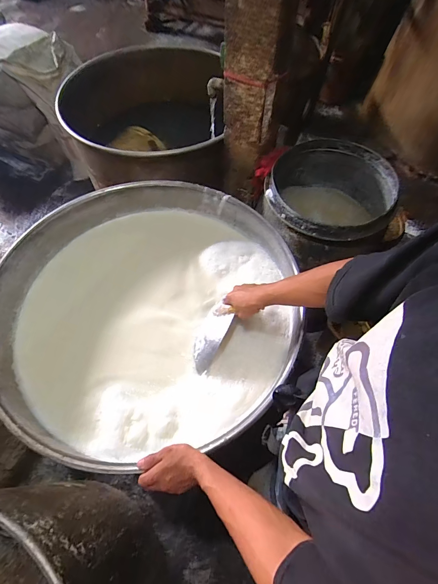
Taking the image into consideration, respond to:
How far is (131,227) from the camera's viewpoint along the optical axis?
1.019m

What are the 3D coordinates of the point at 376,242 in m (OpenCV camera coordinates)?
(0.507, -0.158, 0.985)

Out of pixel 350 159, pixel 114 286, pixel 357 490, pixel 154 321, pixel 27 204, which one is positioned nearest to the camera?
pixel 357 490

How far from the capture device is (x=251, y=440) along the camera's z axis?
74.2cm

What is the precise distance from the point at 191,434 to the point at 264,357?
0.831 ft

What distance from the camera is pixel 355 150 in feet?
3.588

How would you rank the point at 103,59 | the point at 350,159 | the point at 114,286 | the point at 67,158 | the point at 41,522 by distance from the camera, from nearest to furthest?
the point at 41,522, the point at 114,286, the point at 350,159, the point at 103,59, the point at 67,158

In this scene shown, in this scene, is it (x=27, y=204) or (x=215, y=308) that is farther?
(x=27, y=204)

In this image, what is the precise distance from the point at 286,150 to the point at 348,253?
1.459 feet

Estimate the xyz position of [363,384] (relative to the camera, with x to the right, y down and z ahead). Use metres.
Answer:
(0.144, 0.092, 0.306)

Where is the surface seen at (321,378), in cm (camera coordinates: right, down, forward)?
(14.8, 12.3, 44.0)

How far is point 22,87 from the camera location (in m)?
1.673

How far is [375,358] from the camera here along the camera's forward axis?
11.80 inches

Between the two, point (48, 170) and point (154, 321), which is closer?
point (154, 321)

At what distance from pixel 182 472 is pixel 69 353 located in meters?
0.513

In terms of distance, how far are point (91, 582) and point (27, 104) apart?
86.06 inches

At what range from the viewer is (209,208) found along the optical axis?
100.7 centimetres

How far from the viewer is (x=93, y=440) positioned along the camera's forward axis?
2.299 ft

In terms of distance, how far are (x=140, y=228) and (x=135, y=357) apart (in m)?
0.444

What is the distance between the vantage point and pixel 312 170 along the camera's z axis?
1208 millimetres

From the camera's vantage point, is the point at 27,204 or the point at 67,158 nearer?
the point at 67,158

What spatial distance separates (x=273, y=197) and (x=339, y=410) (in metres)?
0.765

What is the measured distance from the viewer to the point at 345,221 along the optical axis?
1.323 meters
